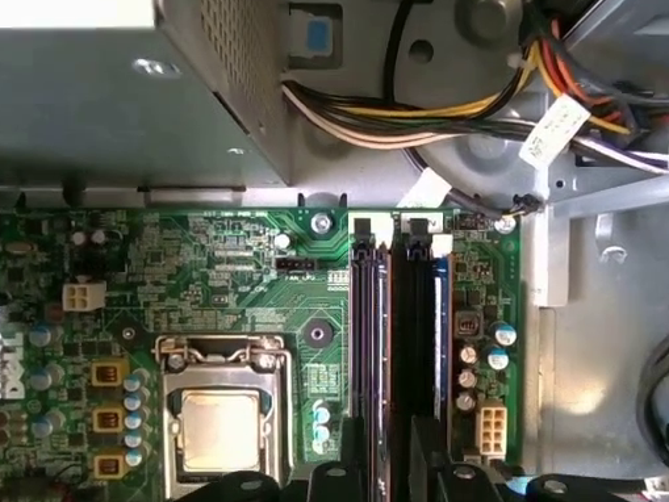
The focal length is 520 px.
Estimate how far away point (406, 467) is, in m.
0.19
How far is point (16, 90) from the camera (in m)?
0.08
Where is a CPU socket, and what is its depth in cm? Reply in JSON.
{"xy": [226, 417], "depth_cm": 20.3}
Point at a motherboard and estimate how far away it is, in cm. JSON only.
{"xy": [125, 358], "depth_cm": 20.5}
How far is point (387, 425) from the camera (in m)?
0.18
